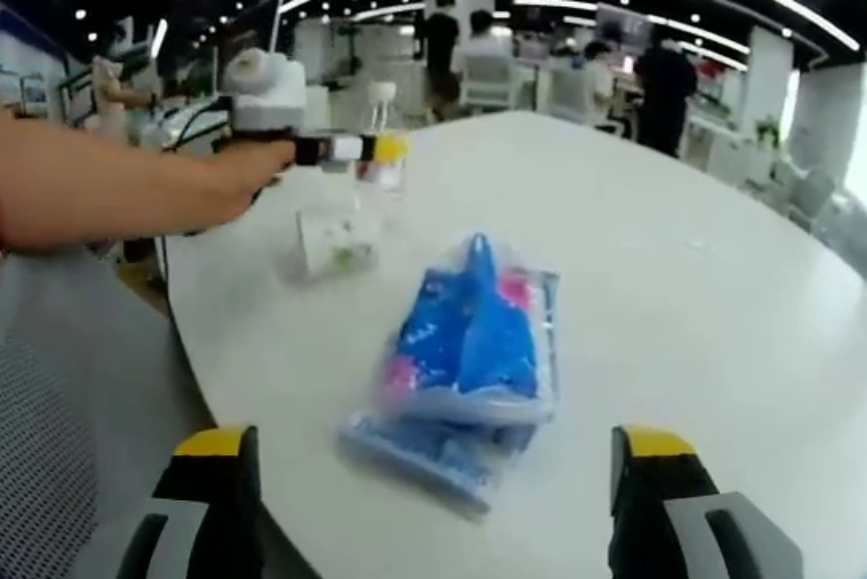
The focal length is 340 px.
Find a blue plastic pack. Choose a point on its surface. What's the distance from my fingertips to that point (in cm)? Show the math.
Where the fingertips would meet: at (459, 422), depth ≈ 12.8 cm
Blue plastic pack: at (473, 361), depth ≈ 19.1 cm
Forward = object depth - fingertip depth = 19.1 - 12.8 = 6.3 cm
Right of the fingertips ≈ 1.3 cm
Down from the fingertips ≈ -1.0 cm
Straight-line distance = √(forward² + right² + down²) = √(6.3² + 1.3² + (-1.0)²) = 6.5 cm
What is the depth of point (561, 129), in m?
0.917
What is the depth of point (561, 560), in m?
0.141
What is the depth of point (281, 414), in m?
0.223
